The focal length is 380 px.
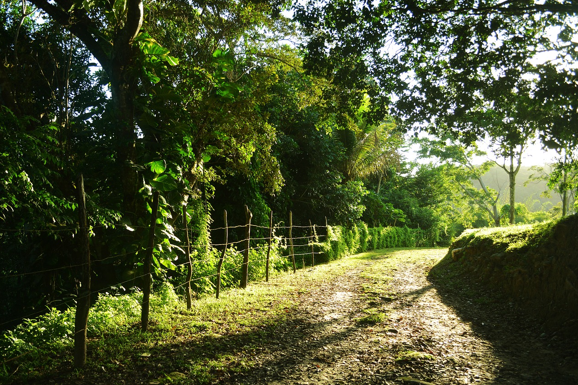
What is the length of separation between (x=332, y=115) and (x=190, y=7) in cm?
435

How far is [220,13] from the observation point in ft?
29.1

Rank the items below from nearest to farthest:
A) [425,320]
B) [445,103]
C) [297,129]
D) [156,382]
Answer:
[156,382]
[425,320]
[445,103]
[297,129]

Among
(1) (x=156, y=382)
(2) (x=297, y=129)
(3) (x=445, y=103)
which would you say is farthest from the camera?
(2) (x=297, y=129)

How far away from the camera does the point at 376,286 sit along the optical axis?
8903 mm

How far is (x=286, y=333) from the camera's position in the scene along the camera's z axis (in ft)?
18.1

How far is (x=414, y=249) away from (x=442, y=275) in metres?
12.3

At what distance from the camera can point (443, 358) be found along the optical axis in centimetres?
448

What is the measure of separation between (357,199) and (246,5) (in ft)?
37.5

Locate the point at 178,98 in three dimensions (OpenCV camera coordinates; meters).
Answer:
(-1.92, -1.64, 6.53)

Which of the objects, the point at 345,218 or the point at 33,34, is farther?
the point at 345,218

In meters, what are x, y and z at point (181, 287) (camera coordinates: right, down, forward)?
(-2.21, 1.96, 7.76)

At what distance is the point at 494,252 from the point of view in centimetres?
881

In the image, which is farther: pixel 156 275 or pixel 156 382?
pixel 156 275

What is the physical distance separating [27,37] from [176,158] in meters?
4.23

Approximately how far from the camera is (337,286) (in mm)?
9261

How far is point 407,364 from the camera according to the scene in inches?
169

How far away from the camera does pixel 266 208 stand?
1247cm

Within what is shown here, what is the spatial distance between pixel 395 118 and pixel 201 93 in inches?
159

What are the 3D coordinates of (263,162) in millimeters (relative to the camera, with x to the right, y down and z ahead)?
(-727, -849, 10537)

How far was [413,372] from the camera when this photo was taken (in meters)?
4.07

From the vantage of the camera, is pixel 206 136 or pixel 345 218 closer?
pixel 206 136

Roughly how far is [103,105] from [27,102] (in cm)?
207
